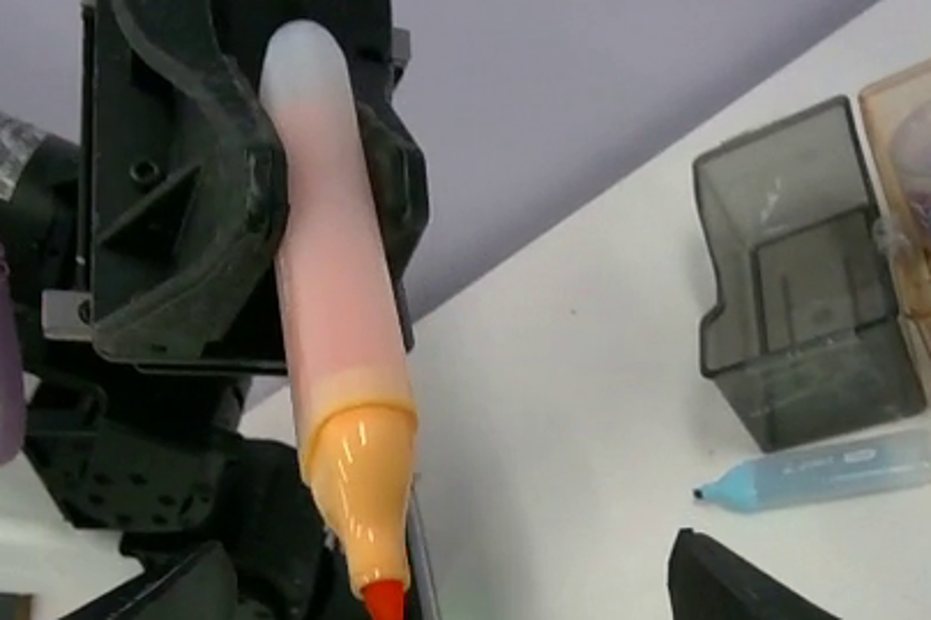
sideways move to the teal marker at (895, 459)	17 centimeters to the right
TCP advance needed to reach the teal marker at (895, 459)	15 centimeters
